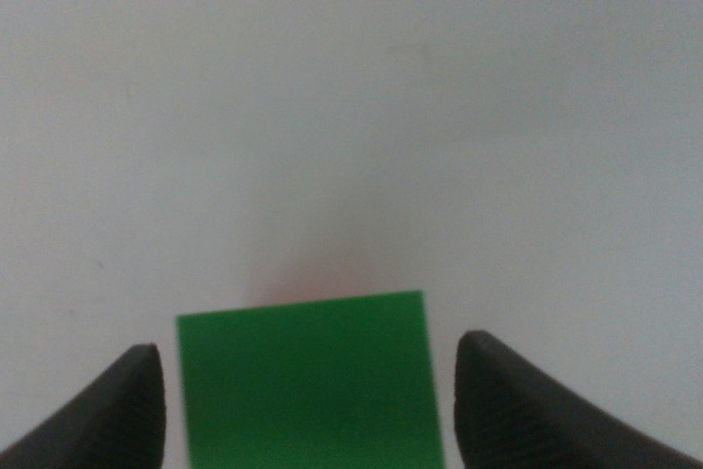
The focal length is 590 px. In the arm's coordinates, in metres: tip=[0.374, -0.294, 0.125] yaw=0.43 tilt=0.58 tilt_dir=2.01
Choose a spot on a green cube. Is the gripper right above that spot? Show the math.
Green cube: at (309, 382)
Where the gripper would land: (320, 378)
Offset right in the picture ≈ -0.003 m
Offset up in the picture ≈ -0.001 m
Picture right, in the arm's axes = (cos(yaw), sin(yaw)) = (cos(0.43), sin(0.43)) = (0.909, 0.417)
Picture up, in the arm's axes = (-sin(yaw), cos(yaw)) = (-0.417, 0.909)
Move = offset right × picture right + offset up × picture up = -0.003 × (0.909, 0.417) + (-0.001) × (-0.417, 0.909) = (-0.002, -0.002) m
Target = tip + move = (0.374, -0.294) + (-0.002, -0.002) = (0.372, -0.296) m
Length of the move = √((-0.002)² + (-0.002)²) = 0.003 m
Lined up (within 0.02 m)? 0.003 < 0.02, so yes
